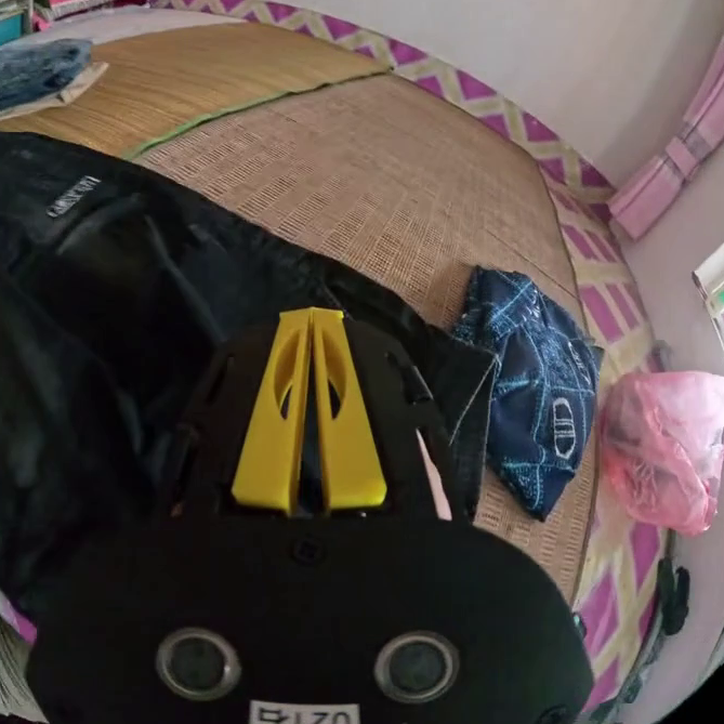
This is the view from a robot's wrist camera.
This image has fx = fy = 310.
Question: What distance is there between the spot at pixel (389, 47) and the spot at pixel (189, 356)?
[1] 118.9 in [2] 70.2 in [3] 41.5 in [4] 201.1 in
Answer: 2

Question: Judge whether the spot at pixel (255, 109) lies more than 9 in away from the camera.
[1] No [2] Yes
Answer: 2

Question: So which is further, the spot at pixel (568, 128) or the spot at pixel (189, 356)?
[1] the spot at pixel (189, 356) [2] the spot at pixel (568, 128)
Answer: 2

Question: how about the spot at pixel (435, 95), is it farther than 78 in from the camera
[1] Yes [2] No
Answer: 2

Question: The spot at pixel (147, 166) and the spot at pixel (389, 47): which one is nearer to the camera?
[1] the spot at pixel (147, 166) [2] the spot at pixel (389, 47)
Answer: 1

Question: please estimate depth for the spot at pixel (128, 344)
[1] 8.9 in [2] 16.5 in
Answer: 1

